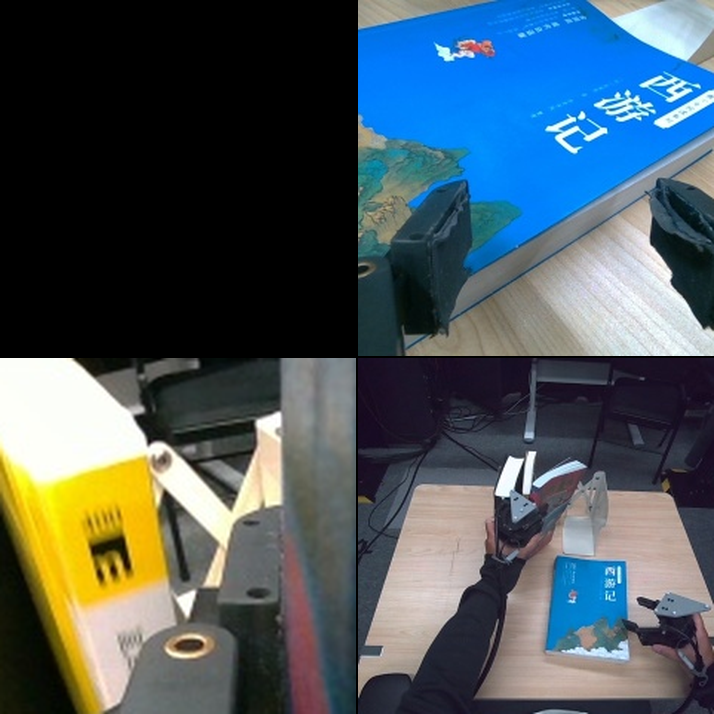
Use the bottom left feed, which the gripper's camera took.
### I'd like the distance from the camera to point <199, 640>. In cm, please.
Approx. 8.0 cm

### I want to know how far point <252, 477> is from the camera. In cm, please.
Approx. 27.7 cm

### Given point <231, 677> and point <277, 461>, return the one farther from the camera.
Point <277, 461>

### Distance of point <172, 667> from the lens in cm?
Approx. 7.4 cm

### Give the depth of point <258, 707> relative to the camera. In cm, please.
Approx. 8.9 cm

### Work out how far point <271, 685> is from the camera's viewpoint. In cm, please.
Approx. 8.8 cm

